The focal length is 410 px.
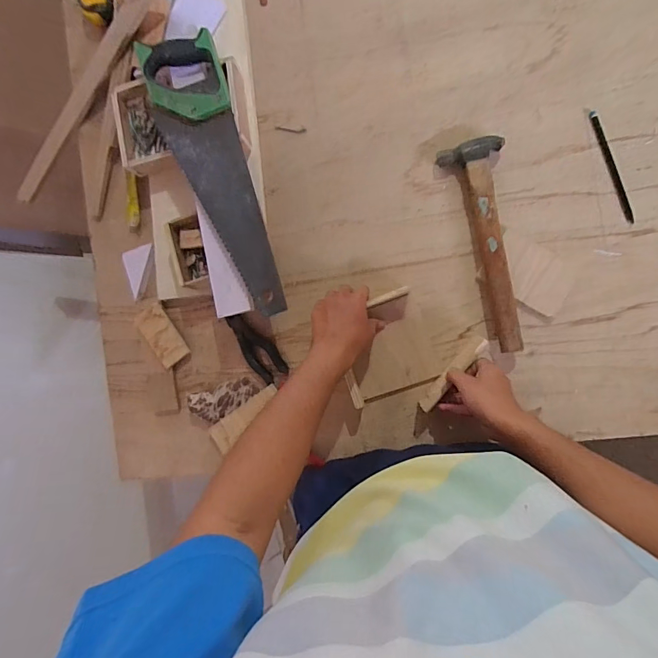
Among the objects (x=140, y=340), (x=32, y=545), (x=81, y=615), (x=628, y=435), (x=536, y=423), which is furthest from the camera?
(x=32, y=545)

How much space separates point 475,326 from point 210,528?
1.471 ft

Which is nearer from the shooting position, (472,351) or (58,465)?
(472,351)

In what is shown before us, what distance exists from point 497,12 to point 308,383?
619mm

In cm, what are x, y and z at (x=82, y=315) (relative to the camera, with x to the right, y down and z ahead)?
(-68.4, -3.6, 113.9)

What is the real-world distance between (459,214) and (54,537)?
1.26 metres

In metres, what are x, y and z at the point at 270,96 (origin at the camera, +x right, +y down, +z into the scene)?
(-0.095, -0.377, 0.666)

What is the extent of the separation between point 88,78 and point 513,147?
2.369ft

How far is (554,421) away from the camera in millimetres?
590

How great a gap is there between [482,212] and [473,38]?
0.891ft

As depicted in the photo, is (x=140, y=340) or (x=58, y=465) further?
(x=58, y=465)

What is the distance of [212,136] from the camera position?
0.58 meters

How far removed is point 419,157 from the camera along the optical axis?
24.71 inches

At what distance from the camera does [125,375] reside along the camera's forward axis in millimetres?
700

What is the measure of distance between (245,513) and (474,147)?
0.55m

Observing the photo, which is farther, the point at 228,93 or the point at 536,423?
the point at 228,93

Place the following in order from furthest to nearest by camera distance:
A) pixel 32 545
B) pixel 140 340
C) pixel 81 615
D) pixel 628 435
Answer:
pixel 32 545, pixel 140 340, pixel 628 435, pixel 81 615

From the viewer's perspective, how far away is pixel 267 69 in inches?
26.34

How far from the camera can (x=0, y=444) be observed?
3.423ft

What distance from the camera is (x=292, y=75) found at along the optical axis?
663 mm

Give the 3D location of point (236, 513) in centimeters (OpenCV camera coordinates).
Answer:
(-8.1, 16.2, 36.0)

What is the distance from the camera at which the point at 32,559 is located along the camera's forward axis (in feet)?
3.42

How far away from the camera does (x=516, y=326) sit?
57.1cm
